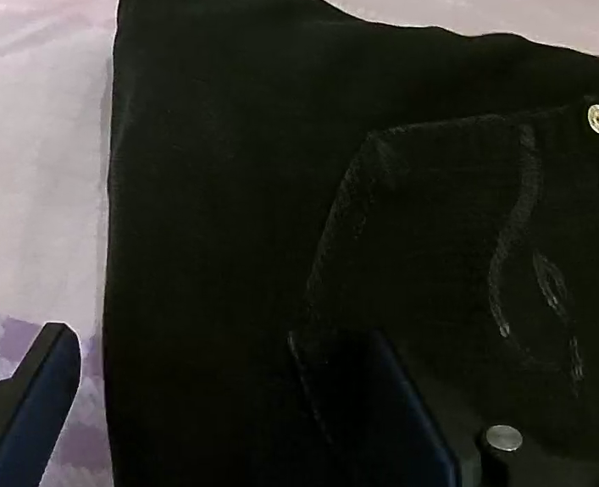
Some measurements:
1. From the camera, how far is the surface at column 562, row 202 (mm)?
143 mm
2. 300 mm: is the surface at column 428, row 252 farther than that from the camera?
No
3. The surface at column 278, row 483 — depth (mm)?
103 mm
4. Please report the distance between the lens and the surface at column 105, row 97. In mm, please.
162 mm
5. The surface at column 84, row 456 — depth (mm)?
124 mm
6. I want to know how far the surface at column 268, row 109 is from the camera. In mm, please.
124 mm
